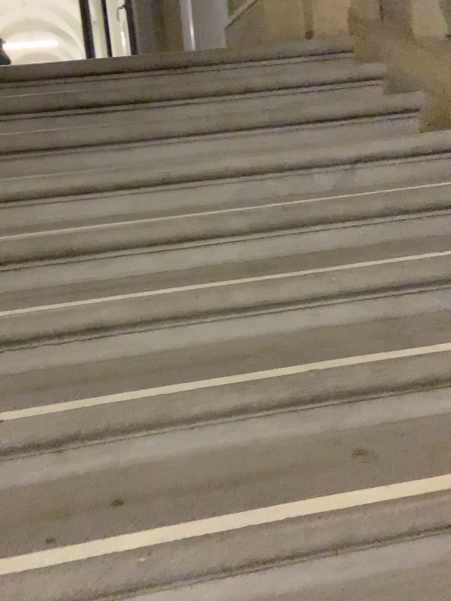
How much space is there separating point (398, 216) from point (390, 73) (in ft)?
3.44

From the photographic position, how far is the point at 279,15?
142 inches

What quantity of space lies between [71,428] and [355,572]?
63 centimetres

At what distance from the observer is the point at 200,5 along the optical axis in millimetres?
4734

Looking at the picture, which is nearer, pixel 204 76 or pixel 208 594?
pixel 208 594

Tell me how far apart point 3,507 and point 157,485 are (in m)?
0.30

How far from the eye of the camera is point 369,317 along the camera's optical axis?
6.50ft

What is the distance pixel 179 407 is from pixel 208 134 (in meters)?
1.36

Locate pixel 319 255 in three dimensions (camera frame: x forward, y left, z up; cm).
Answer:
(215, -26, 12)

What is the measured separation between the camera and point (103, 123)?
109 inches

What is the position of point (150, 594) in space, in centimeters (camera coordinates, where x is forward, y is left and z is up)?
(136, 13, -51)

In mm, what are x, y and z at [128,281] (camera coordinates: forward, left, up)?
(2054, 261, 52)

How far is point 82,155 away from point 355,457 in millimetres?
1455

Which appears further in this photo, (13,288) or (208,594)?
(13,288)

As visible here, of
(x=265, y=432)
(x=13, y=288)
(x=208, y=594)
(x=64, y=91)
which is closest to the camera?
(x=208, y=594)

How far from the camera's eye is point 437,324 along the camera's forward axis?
1934 millimetres

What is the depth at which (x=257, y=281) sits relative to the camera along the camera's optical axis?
78.8 inches

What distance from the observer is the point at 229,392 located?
1652 mm

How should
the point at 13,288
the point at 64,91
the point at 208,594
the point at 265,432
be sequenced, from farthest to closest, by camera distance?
the point at 64,91 → the point at 13,288 → the point at 265,432 → the point at 208,594

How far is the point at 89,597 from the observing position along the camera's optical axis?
52.4 inches

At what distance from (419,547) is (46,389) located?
2.77 ft

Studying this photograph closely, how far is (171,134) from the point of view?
8.88 ft
